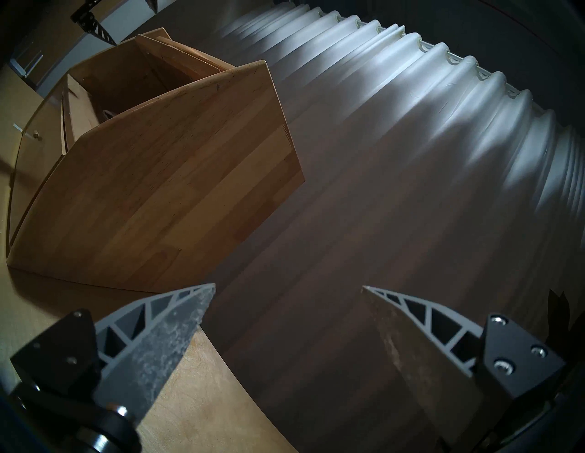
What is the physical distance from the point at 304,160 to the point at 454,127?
84.6 centimetres

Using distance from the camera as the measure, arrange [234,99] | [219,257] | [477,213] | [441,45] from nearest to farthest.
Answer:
[234,99], [219,257], [477,213], [441,45]

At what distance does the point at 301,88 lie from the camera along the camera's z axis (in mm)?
1381

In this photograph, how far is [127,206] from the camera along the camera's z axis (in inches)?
10.07

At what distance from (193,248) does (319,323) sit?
669 millimetres

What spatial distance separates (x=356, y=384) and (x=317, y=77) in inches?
66.64

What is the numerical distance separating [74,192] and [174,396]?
0.281 metres

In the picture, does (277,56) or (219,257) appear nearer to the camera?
(219,257)

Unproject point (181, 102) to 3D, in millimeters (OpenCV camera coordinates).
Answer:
(-116, -131, 222)

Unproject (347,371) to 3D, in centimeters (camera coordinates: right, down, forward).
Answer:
(22.0, 55.9, 79.3)

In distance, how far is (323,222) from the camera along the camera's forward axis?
1.046 m

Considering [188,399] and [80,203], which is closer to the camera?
[80,203]

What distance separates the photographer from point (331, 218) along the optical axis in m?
1.042

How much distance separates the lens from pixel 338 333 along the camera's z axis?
33.60 inches

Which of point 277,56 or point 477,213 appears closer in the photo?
point 477,213

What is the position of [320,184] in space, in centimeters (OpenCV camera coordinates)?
(15.8, -20.6, 112.6)

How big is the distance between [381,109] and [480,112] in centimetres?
58.9

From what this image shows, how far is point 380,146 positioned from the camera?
1130mm

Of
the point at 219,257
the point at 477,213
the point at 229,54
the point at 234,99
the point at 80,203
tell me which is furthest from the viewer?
the point at 229,54

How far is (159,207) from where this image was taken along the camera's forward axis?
29.4cm

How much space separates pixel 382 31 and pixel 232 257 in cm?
192.9

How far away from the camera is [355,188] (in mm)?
1068

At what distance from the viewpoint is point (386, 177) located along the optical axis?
1.054m
